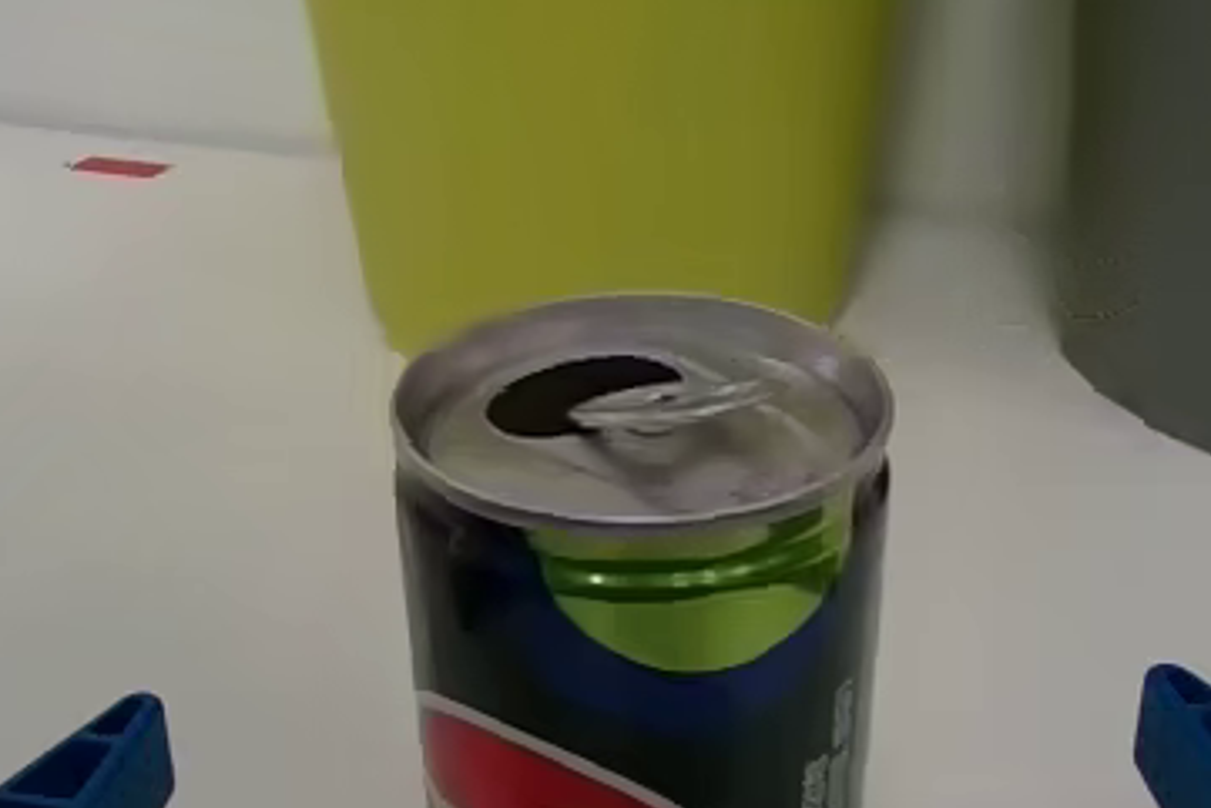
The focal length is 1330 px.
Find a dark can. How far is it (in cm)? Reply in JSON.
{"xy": [642, 776], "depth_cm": 12.7}
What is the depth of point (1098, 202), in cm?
35.3
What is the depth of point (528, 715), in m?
0.13
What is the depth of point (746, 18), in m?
0.33
